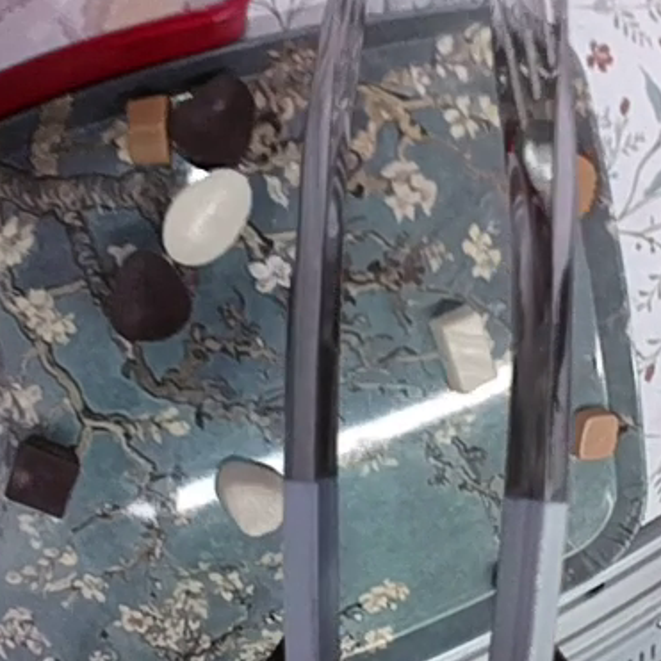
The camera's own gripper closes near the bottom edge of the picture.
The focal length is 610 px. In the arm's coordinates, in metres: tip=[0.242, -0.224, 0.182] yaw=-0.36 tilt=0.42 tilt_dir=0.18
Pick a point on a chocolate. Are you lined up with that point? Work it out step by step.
Chocolate: at (152, 301)
Where the gripper would land: (272, 382)
Error right in the picture ≈ -0.045 m
Error up in the picture ≈ 0.041 m
Picture right, in the arm's axes = (cos(yaw), sin(yaw)) = (cos(-0.36), sin(-0.36)) = (0.936, -0.352)
Picture up, in the arm's axes = (-sin(yaw), cos(yaw)) = (0.352, 0.936)
Move = error right × picture right + error up × picture up = -0.045 × (0.936, -0.352) + 0.041 × (0.352, 0.936) = (-0.028, 0.054) m
Target = tip + move = (0.242, -0.224) + (-0.028, 0.054) = (0.214, -0.170) m
Length of the move = √((-0.028)² + 0.054²) = 0.061 m
Lined up (within 0.02 m)? 0.061 ≥ 0.02, so no
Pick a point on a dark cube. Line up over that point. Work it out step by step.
Dark cube: at (45, 474)
Where the gripper would land: (272, 382)
Error right in the picture ≈ -0.099 m
Error up in the picture ≈ -0.024 m
Picture right, in the arm's axes = (cos(yaw), sin(yaw)) = (cos(-0.36), sin(-0.36)) = (0.936, -0.352)
Picture up, in the arm's axes = (-sin(yaw), cos(yaw)) = (0.352, 0.936)
Move = error right × picture right + error up × picture up = -0.099 × (0.936, -0.352) + (-0.024) × (0.352, 0.936) = (-0.101, 0.012) m
Target = tip + move = (0.242, -0.224) + (-0.101, 0.012) = (0.141, -0.212) m
Length of the move = √((-0.101)² + 0.012²) = 0.102 m
Lined up to begin with (within 0.02 m)? 0.102 ≥ 0.02, so no
